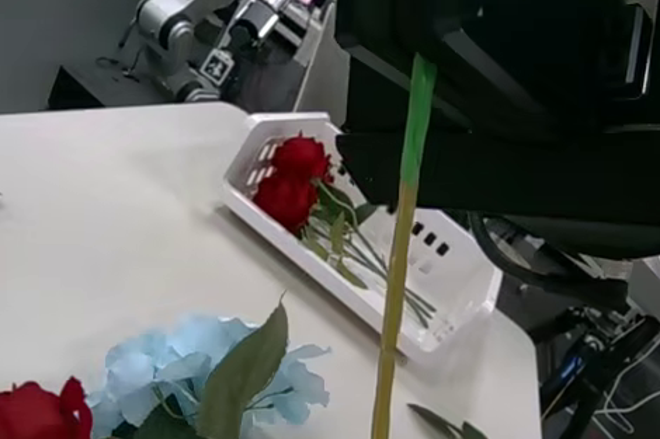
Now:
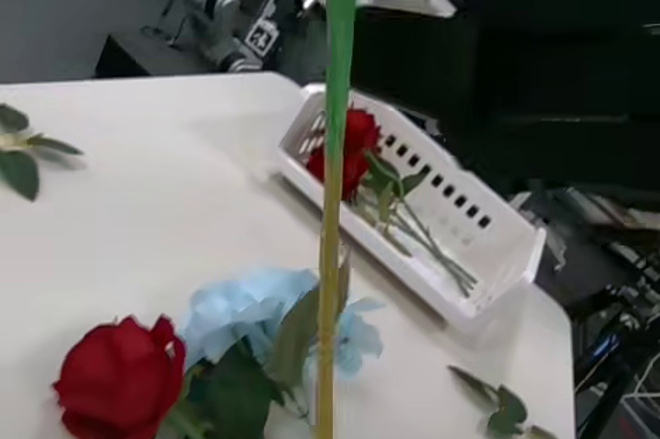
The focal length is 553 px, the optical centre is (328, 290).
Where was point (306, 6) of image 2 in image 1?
[262, 35]
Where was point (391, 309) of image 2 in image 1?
[344, 347]
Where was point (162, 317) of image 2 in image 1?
[71, 380]
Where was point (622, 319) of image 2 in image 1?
[587, 340]
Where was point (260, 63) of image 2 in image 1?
[217, 93]
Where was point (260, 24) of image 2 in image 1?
[215, 54]
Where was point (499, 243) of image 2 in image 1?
[458, 270]
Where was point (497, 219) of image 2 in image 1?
[456, 246]
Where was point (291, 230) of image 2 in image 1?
[237, 267]
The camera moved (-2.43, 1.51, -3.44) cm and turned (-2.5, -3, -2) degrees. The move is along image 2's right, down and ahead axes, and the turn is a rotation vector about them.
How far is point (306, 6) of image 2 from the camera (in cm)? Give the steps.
In image 1: (262, 35)
Lens distortion: small
Without the rotation = (262, 35) rotated by (2.5, 3, 2) degrees = (300, 5)
Shift in x = 300 - 306 = -6 px, too small to triangulate
Estimated depth ≈ 189.4 cm
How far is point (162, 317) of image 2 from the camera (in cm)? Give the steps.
In image 1: (71, 380)
Lens distortion: small
Without the rotation = (71, 380) rotated by (2.5, 3, 2) degrees = (104, 345)
Shift in x = 104 - 162 = -58 px
Pixels from centre = 104 - 328 = -224 px
Depth = (focal length × move right - pixels from centre × move ahead) / shift = (553 × (-2.43) - (-224) × (-3.44)) / (-58) = (-1343.79 - 770.56) / (-58) = -2114.35 / (-58) = 36.5 cm
